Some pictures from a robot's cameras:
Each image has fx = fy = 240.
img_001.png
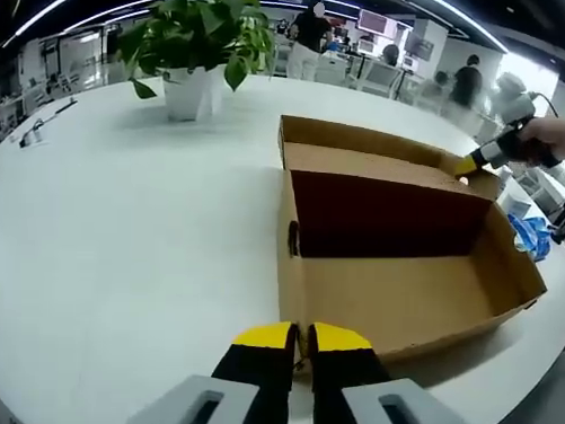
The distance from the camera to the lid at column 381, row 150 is 34.6 centimeters.
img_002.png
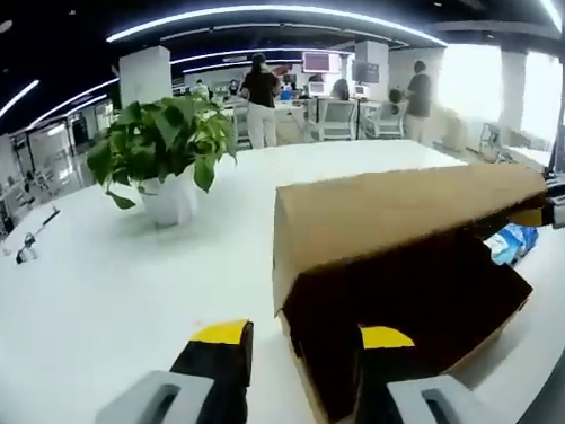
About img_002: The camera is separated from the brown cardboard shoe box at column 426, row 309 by 26.5 centimeters.
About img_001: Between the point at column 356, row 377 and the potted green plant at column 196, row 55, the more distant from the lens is the potted green plant at column 196, row 55.
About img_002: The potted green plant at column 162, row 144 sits 39.7 centimeters from the camera.
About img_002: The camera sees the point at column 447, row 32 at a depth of 287.4 centimeters.
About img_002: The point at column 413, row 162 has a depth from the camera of 82.4 centimeters.
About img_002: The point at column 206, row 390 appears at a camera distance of 5.7 centimeters.
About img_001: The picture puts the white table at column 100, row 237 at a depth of 22.9 centimeters.
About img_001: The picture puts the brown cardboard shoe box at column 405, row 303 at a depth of 20.0 centimeters.
